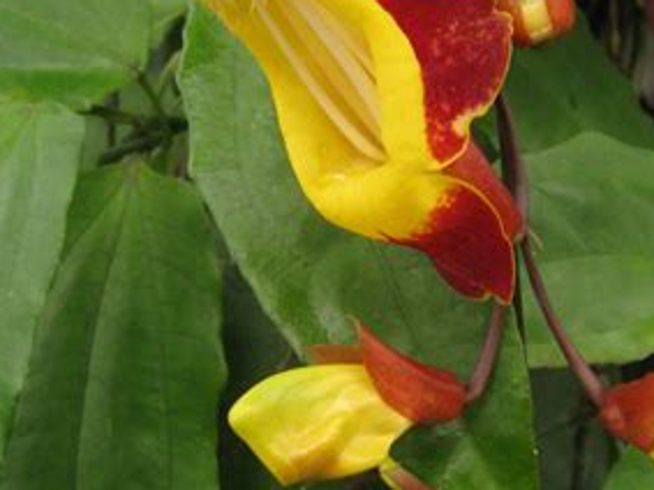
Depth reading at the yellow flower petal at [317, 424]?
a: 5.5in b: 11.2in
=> b
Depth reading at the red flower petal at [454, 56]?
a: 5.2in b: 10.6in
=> b
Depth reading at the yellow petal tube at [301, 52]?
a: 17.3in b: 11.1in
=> b
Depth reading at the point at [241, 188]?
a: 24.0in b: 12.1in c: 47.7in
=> b
